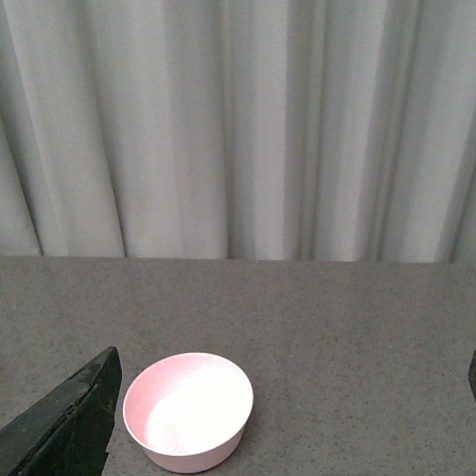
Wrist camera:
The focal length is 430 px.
[request] Tell me if the bowl would slide into a 0.06 m opening without touching the sides. Write 1 for yes and 0 for no.
[reply] 0
[request] Report the depth value at the bowl.
[reply] 0.357 m
